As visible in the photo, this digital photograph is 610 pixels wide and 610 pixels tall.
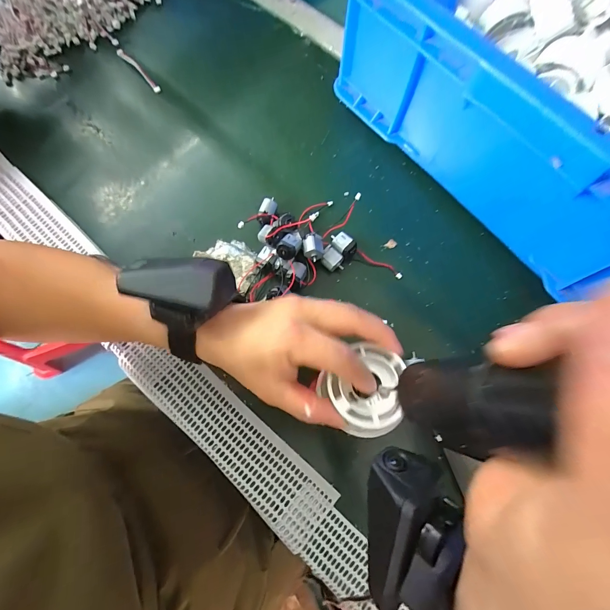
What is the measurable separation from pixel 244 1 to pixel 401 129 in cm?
30.2

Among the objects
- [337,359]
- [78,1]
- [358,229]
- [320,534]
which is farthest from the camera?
[78,1]

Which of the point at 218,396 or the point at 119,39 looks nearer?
the point at 218,396

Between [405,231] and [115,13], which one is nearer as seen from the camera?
[405,231]

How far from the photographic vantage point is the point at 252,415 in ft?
0.936

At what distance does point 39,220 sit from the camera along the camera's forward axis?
13.11 inches

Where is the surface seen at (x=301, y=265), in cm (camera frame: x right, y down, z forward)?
(-0.4, -3.8, 30.6)

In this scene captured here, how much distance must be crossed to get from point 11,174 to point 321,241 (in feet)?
1.119

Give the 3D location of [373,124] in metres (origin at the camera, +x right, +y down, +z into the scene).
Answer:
(0.072, -0.191, 0.336)

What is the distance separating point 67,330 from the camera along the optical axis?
0.242 m

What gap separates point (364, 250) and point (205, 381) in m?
0.202

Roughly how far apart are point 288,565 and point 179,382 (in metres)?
0.297

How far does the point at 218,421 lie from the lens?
0.282 m

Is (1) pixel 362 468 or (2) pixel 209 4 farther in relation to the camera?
(2) pixel 209 4

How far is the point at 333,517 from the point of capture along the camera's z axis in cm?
26.5

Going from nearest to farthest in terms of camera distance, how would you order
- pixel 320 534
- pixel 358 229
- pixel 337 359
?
pixel 337 359 < pixel 320 534 < pixel 358 229

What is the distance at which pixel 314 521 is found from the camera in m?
0.262

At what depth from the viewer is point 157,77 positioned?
1.253 ft

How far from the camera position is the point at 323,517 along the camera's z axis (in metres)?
0.264

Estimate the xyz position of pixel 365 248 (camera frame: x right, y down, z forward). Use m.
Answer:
(0.063, -0.058, 0.327)

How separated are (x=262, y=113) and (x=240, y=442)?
391mm

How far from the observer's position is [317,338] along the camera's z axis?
7.52 inches

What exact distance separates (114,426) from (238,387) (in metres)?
0.167
